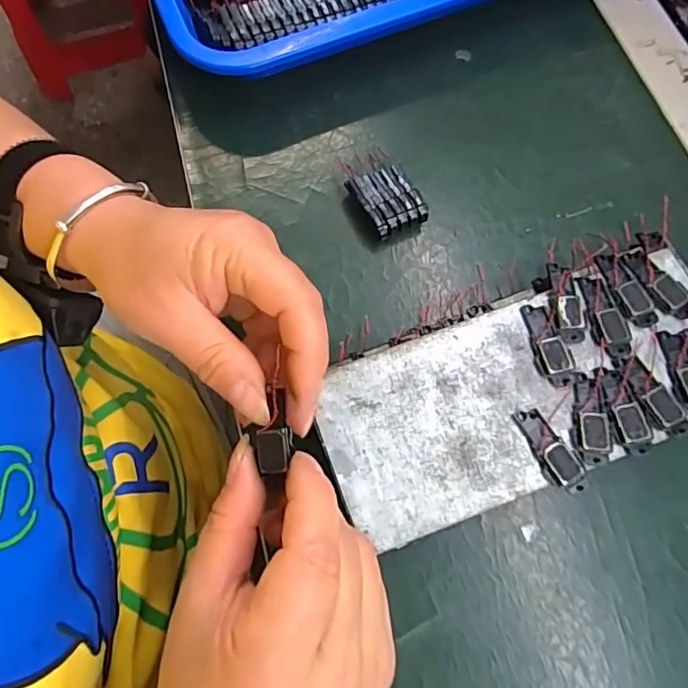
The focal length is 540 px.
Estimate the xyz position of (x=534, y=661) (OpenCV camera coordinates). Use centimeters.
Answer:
(8.0, 13.3, 27.0)

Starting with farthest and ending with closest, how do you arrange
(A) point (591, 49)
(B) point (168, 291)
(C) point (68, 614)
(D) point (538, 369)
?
(A) point (591, 49), (D) point (538, 369), (C) point (68, 614), (B) point (168, 291)

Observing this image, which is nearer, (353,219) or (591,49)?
(353,219)

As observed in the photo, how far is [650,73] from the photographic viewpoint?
1.138 feet

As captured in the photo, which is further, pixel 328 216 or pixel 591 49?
pixel 591 49

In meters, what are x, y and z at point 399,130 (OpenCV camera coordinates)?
(0.032, -0.134, 0.322)

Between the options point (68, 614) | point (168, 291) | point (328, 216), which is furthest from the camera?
point (328, 216)

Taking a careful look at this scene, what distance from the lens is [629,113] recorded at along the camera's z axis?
1.107 ft

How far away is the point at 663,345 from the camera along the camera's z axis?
0.28 metres

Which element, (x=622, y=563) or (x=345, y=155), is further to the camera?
(x=345, y=155)

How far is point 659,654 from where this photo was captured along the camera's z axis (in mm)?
275

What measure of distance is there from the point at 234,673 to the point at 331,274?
0.600 ft

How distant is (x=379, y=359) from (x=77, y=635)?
0.559 ft

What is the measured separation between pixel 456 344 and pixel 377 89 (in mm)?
175

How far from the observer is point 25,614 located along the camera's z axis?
0.21 meters

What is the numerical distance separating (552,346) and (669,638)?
0.13 m

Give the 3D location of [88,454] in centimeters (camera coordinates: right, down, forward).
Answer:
(-12.8, 5.2, 26.6)

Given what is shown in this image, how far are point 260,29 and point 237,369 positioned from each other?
220 millimetres

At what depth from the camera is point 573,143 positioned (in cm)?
32.9

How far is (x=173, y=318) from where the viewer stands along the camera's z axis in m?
0.20

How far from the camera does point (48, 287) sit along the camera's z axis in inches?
10.70

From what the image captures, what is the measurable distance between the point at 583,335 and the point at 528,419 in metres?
0.05

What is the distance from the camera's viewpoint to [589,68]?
344 mm
